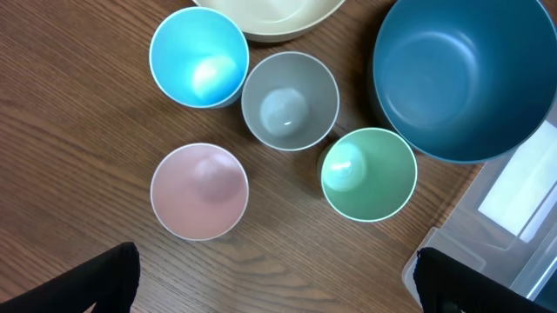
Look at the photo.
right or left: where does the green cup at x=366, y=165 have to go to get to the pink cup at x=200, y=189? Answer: Left
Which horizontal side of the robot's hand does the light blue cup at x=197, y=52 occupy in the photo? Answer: Left
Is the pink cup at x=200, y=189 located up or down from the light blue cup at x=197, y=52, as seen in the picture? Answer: Down
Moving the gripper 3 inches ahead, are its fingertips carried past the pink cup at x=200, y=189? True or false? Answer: False
